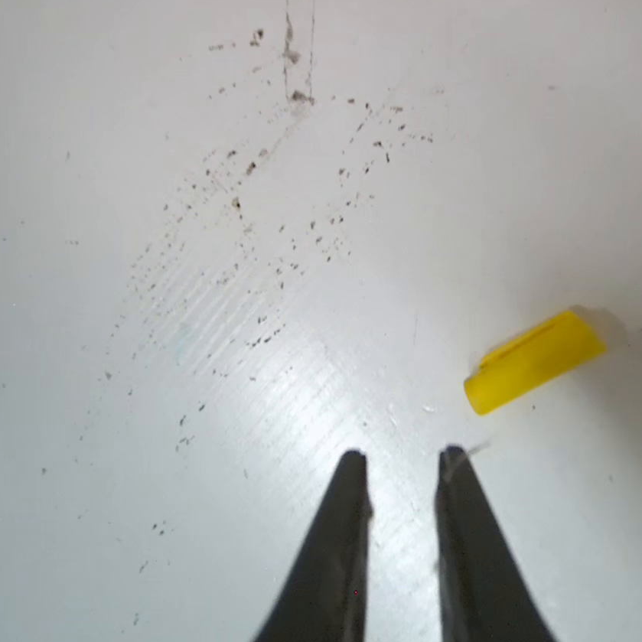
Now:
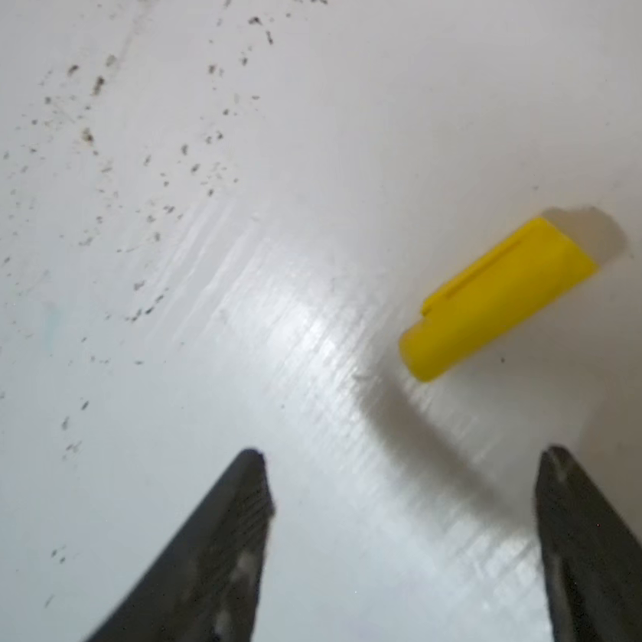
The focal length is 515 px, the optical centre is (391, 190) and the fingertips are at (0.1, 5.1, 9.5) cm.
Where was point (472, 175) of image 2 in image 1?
[523, 275]
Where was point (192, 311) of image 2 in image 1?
[302, 344]
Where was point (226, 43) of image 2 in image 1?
[354, 155]
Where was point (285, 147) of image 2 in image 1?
[389, 235]
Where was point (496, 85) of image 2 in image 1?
[543, 217]
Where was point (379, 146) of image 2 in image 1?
[459, 246]
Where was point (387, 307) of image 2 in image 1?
[456, 360]
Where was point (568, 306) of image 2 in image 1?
[583, 373]
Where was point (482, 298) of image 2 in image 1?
[526, 360]
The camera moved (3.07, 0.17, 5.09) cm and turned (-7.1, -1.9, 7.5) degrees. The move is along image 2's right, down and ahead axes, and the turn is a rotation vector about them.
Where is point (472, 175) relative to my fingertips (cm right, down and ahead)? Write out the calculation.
Match in image 1: (523, 275)
Lens distortion: small
Corrected for the turn = (523, 275) rotated by (7.1, 1.9, -7.5) degrees = (546, 192)
Shift in x = 546 - 472 = 74 px
Pixels from centre = 546 - 391 = 155 px
Depth = (focal length * move right - pixels from centre * move ahead) / shift = (515 * 3.07 - 155 * 5.09) / 74 = (1581.05 - 788.95) / 74 = 792.1 / 74 = 10.7 cm
Right of the camera = (x - centre x) * depth / focal length = (472 - 391) * 10.7 / 515 = 1.7 cm
Down from the camera = (y - centre y) * depth / focal length = (175 - 190) * 10.7 / 515 = -0.3 cm
Offset = (right, down, depth) - fingertips = (1.7, -0.3, 10.7) - (0.1, 5.1, 9.5) = (1.6, -5.4, 1.2) cm
Between the fingers? no
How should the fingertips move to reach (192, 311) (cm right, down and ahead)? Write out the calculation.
Match in image 1: (302, 344)
Lens distortion: small
Corrected for the turn = (302, 344) rotated by (7.1, 1.9, -7.5) degrees = (338, 285)
Shift in x = 338 - 192 = 146 px
Pixels from centre = 338 - 391 = -53 px
Depth = (focal length * move right - pixels from centre * move ahead) / shift = (515 * 3.07 - (-53) * 5.09) / 146 = (1581.05 - (-269.77)) / 146 = 1850.82 / 146 = 12.7 cm
Right of the camera: about -4.9 cm
Down from the camera: about 2.8 cm
Offset = (right, down, depth) - fingertips = (-4.9, 2.8, 12.7) - (0.1, 5.1, 9.5) = (-5.0, -2.3, 3.2) cm
Between the fingers? no
